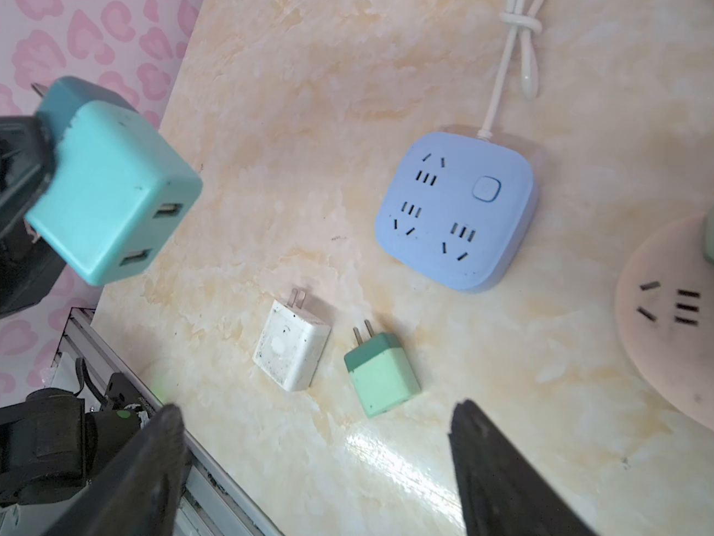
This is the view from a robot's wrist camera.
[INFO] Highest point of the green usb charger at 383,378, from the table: 27 millimetres.
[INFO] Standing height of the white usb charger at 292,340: 32 millimetres.
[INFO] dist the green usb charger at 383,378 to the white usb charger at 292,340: 85 millimetres.
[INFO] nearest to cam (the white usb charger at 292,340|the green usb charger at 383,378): The green usb charger.
